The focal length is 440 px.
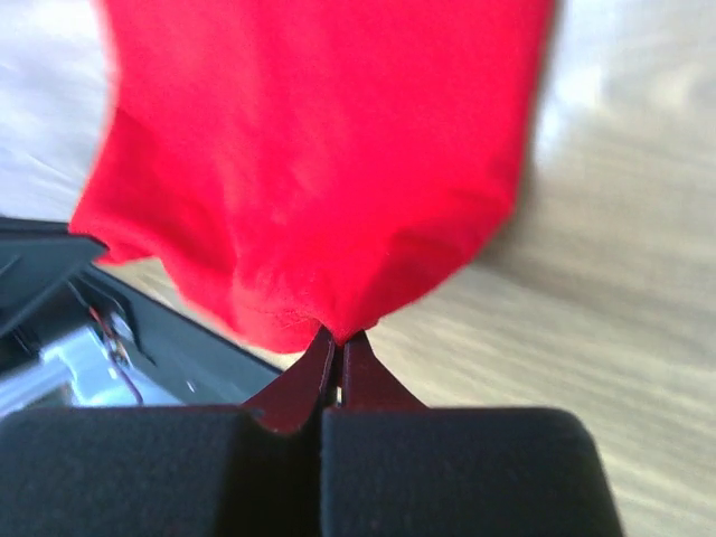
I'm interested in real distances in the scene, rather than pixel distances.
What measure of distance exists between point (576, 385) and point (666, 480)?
4.6 centimetres

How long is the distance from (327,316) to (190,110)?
148 mm

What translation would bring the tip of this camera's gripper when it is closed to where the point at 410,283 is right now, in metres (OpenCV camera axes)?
(0.024, -0.015, 0.009)

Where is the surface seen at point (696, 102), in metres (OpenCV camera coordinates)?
(0.083, -0.042, 0.107)

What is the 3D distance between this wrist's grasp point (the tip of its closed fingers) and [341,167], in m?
0.07

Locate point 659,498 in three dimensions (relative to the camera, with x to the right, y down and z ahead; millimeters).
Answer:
(114, 87, 166)

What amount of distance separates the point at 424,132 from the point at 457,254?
44 mm

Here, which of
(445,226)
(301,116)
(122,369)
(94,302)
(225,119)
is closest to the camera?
(445,226)

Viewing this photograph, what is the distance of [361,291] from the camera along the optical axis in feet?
0.46

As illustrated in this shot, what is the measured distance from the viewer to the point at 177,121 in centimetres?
22.6

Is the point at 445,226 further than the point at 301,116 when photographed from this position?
No

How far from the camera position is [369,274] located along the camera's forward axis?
0.15m

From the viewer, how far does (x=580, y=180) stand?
5.18 inches

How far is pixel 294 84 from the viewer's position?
0.576 ft

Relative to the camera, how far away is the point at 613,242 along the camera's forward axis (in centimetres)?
13.4

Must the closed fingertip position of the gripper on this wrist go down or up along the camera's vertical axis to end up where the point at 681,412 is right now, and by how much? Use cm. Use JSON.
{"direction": "down", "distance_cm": 2.8}

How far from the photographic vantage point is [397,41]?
0.467 ft

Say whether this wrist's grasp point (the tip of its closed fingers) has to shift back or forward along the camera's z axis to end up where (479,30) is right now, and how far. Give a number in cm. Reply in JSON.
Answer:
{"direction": "back", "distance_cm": 2.2}

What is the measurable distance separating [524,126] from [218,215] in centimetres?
16.6

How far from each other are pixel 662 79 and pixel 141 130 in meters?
0.23

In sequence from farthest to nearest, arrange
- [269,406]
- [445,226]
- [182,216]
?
[182,216], [445,226], [269,406]

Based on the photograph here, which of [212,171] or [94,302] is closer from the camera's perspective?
[212,171]

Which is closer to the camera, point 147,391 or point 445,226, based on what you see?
point 445,226

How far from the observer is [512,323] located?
170mm

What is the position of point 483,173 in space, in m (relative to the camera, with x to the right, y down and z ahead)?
(0.041, -0.032, 0.146)

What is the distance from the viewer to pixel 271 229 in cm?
21.8

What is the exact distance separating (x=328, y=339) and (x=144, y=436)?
92 mm
